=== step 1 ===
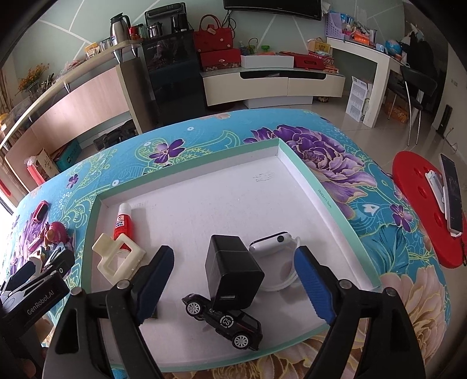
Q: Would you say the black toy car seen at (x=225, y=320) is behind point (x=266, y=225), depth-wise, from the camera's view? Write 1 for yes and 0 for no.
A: 0
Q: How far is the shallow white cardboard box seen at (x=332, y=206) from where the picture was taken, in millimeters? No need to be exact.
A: About 171 millimetres.
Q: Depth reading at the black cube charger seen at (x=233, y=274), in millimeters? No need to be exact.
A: About 106 millimetres.
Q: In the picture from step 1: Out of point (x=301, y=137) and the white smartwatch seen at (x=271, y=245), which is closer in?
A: The white smartwatch seen at (x=271, y=245).
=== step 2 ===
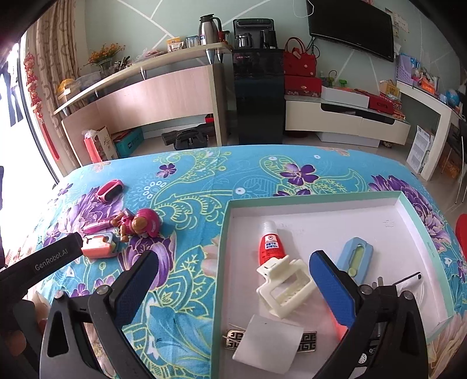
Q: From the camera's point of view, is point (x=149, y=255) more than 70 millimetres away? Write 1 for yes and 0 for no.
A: 1
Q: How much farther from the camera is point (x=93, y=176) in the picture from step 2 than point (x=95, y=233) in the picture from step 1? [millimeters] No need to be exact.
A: 186 millimetres.
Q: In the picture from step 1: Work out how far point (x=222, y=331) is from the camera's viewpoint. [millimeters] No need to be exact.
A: About 108 millimetres.
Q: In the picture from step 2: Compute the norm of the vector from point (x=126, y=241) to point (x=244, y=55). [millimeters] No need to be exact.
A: About 1139 millimetres.
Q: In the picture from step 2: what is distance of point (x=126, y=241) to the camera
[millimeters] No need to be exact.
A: About 211 millimetres.
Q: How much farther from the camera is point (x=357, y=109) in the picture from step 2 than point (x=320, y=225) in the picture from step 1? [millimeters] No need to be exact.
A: 817 millimetres.
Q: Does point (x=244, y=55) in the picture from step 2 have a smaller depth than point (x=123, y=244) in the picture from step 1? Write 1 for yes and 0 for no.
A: 0
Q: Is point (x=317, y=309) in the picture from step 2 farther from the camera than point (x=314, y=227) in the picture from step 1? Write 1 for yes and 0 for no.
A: 0
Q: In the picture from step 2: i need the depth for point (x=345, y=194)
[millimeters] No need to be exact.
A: About 214 millimetres.
